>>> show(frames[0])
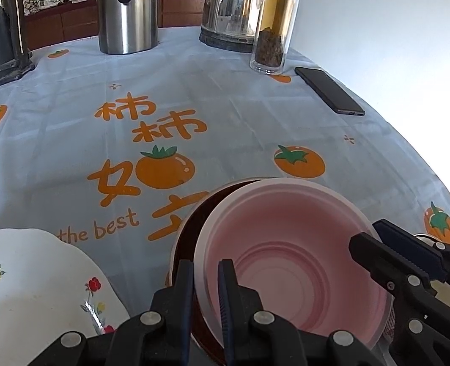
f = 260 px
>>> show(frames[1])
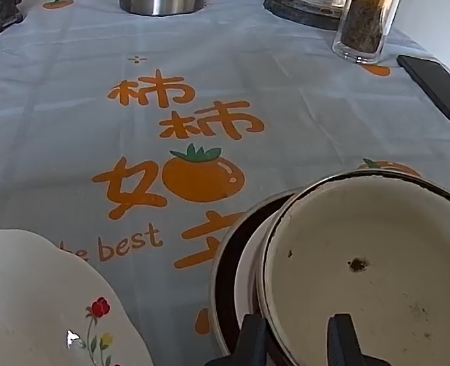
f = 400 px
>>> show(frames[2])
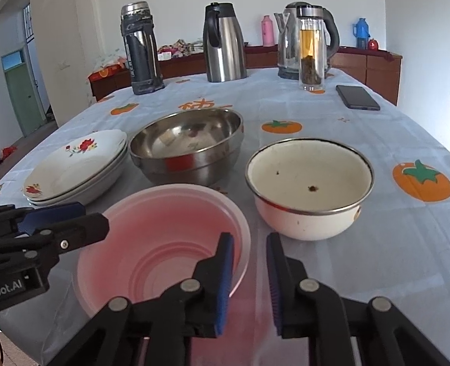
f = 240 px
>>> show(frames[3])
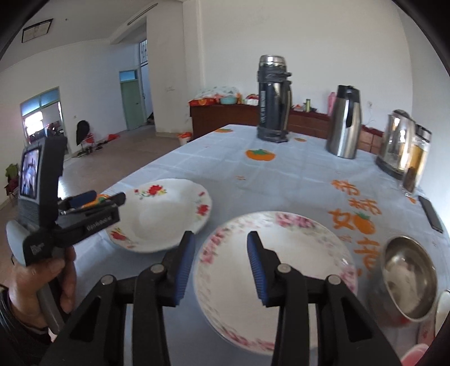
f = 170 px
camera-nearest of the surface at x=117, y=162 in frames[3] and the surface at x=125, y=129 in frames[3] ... the surface at x=117, y=162 in frames[3]
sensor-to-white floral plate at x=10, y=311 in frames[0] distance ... 11.6 centimetres
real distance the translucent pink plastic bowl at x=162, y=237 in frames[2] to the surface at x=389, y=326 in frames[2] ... 16.3 centimetres
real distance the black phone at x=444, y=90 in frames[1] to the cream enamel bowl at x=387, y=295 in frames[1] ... 38.5 centimetres
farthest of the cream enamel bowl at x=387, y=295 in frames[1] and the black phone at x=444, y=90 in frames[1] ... the black phone
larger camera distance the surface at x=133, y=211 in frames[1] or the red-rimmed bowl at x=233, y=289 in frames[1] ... the surface at x=133, y=211 in frames[1]
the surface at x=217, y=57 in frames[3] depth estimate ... 228.3 centimetres
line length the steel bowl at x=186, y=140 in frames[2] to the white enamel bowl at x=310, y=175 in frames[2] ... 15.1 centimetres
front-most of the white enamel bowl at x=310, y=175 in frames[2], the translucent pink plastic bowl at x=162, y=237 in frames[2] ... the translucent pink plastic bowl
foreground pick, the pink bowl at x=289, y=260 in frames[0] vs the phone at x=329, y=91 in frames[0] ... the pink bowl
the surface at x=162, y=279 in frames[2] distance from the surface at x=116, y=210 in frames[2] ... 6.2 centimetres
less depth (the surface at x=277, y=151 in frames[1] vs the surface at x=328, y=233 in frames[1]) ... the surface at x=328, y=233 in frames[1]
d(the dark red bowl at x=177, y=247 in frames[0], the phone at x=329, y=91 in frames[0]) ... 42.0 centimetres
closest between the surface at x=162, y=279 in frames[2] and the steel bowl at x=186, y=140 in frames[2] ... the surface at x=162, y=279 in frames[2]
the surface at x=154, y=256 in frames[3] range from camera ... 20.9 centimetres
